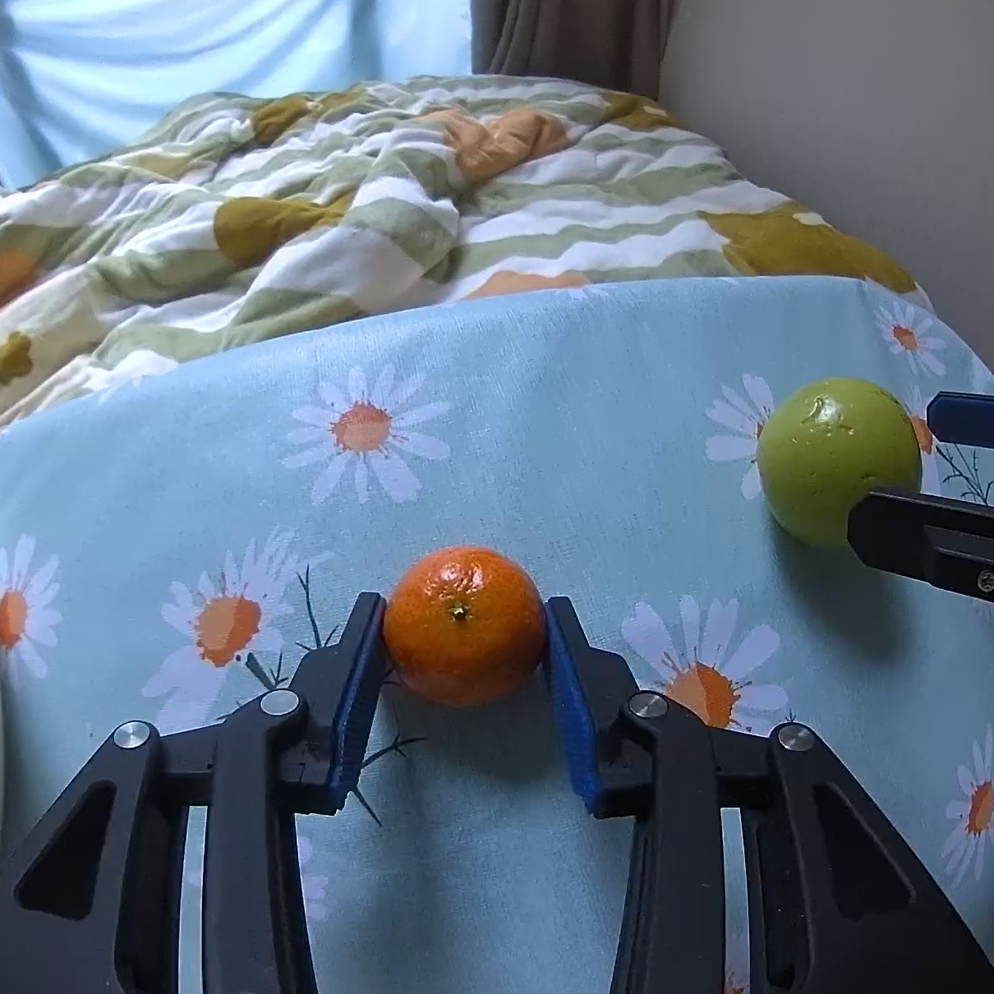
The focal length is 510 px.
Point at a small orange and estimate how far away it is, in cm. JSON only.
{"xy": [462, 627], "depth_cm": 10.0}
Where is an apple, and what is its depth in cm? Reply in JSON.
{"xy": [839, 459], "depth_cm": 10.7}
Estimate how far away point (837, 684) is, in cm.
11.6
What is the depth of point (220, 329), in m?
0.44
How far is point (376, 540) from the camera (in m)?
0.14
